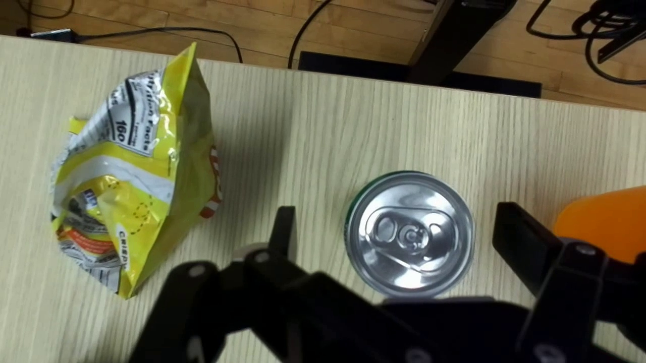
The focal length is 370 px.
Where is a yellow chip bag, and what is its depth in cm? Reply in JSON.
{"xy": [137, 182], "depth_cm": 18.9}
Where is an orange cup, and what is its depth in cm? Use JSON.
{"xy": [610, 217], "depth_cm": 19.8}
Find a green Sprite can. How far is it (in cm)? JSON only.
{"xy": [411, 237], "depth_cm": 15.4}
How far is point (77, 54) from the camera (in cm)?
27.4
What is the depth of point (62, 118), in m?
0.27
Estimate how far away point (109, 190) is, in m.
0.20
